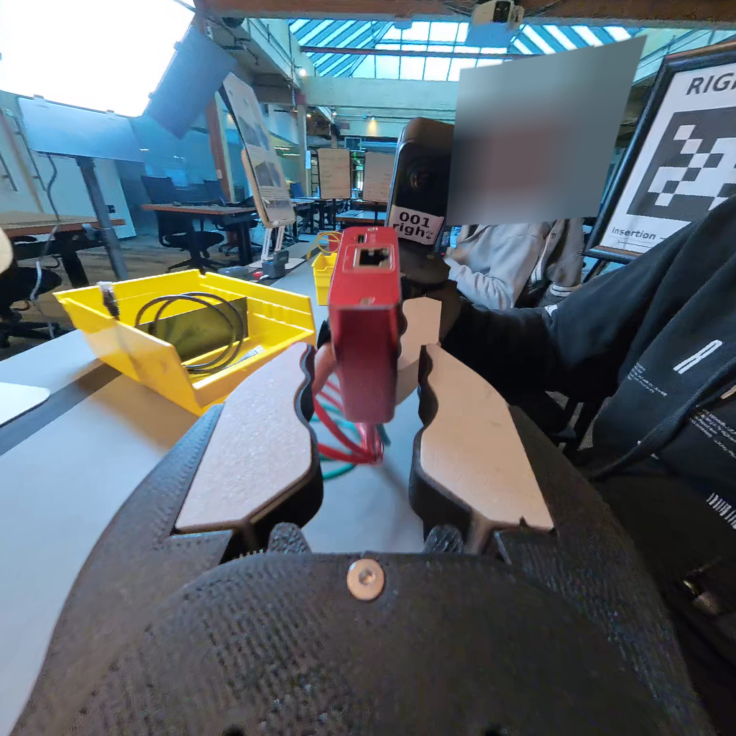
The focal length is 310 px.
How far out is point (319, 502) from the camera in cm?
7.8

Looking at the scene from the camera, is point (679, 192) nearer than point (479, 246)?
Yes

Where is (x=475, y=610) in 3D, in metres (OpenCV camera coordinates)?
(0.016, 0.036, 0.046)

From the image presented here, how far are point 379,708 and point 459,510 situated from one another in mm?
35

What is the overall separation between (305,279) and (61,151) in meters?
0.599

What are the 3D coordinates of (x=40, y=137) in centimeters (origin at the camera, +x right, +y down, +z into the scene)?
(-54.5, -38.4, 51.5)

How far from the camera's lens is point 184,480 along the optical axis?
0.069 metres

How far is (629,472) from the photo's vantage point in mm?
266

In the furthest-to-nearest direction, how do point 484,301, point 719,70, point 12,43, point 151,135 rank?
point 151,135 → point 484,301 → point 719,70 → point 12,43

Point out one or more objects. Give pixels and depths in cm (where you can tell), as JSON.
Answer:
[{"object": "red metal switch", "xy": [364, 350], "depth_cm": 12.0}, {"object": "grey table", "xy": [79, 478], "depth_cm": 28.8}, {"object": "framed sign", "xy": [677, 159], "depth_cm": 51.3}, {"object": "coiled black cable", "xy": [222, 318]}, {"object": "green cord", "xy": [339, 473]}, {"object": "yellow bin", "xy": [151, 350], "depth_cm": 34.0}]

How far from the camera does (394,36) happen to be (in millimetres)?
4894

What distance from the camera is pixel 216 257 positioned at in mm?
4463

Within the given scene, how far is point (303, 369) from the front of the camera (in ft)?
0.352

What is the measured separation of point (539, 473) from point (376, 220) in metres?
2.934

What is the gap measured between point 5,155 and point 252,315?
5.596 metres

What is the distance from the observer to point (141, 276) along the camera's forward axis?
3.530m

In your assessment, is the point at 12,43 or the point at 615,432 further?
the point at 12,43

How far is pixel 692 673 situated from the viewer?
0.181m
